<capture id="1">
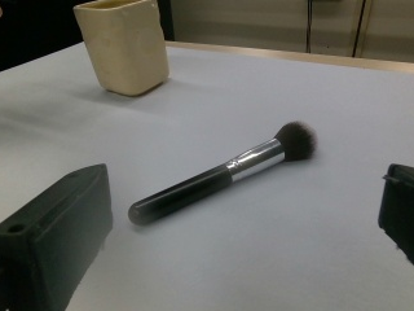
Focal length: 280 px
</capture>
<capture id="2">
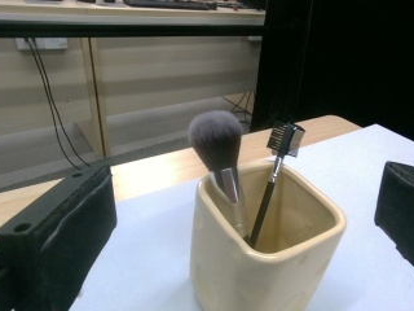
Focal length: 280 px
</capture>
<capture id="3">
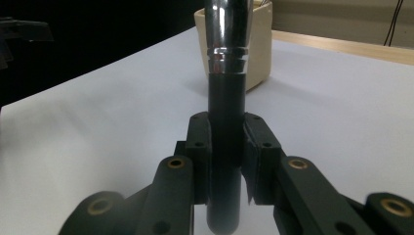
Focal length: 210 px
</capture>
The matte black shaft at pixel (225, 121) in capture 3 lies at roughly eight centimetres from the camera.
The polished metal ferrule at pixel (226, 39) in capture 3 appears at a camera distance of seven centimetres.
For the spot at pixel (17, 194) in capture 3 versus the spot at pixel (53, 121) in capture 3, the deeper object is the spot at pixel (53, 121) in capture 3.
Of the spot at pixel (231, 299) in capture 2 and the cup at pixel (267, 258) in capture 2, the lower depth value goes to the cup at pixel (267, 258) in capture 2.
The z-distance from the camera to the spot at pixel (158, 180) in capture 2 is thirty-nine centimetres.
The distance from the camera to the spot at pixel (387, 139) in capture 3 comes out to twenty-one centimetres.
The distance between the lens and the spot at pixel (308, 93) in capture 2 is one hundred forty-two centimetres.
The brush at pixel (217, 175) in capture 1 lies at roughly twenty-two centimetres from the camera.
